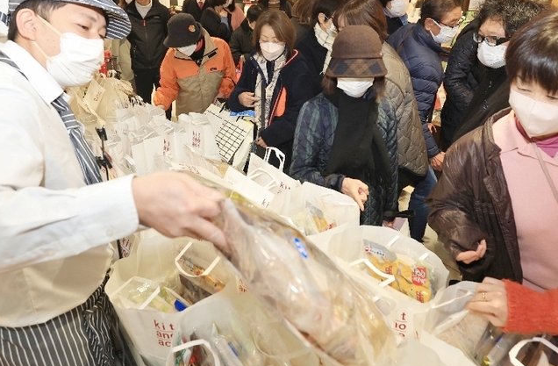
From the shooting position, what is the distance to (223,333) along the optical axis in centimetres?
123

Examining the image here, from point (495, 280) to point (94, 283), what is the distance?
3.53 ft

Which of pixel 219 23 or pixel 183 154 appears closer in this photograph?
pixel 183 154

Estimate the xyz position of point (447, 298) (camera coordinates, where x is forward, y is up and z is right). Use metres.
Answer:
(1.13, -0.31, 0.45)

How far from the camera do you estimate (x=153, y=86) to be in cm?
500

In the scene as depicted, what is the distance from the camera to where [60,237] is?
28.3 inches

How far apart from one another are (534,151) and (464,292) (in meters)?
0.48

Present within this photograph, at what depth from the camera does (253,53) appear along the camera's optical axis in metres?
2.98

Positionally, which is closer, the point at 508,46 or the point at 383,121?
the point at 508,46

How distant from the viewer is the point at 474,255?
129 centimetres

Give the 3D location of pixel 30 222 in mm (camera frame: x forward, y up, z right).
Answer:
(692, -59, -383)

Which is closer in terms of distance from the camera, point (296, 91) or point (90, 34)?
point (90, 34)

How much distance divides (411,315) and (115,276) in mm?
911

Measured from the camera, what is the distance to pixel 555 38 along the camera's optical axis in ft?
3.47

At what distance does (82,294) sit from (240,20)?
16.0ft

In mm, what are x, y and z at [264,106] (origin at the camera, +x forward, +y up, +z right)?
(2983, 543, -98)

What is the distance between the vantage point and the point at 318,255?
0.89m

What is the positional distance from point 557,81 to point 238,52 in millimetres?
3851

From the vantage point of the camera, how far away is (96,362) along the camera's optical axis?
1.34 m

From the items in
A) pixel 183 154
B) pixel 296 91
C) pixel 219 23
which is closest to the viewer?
pixel 183 154

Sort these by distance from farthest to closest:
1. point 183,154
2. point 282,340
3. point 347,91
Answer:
point 183,154, point 347,91, point 282,340

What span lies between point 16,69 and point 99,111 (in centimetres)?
193

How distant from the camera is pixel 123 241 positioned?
6.19ft
